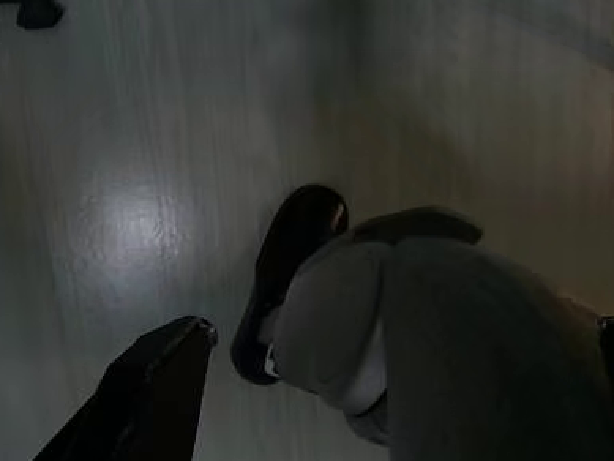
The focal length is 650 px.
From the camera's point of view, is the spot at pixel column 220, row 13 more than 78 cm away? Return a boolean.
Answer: False
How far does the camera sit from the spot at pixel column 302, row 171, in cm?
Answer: 57.9 cm.
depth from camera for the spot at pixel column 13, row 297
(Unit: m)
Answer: 0.594 m.
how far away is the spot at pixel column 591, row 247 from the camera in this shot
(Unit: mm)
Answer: 609 mm.
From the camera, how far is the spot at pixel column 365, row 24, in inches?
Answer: 22.3 in.
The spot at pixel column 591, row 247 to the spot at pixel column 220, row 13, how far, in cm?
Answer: 40.4 cm.
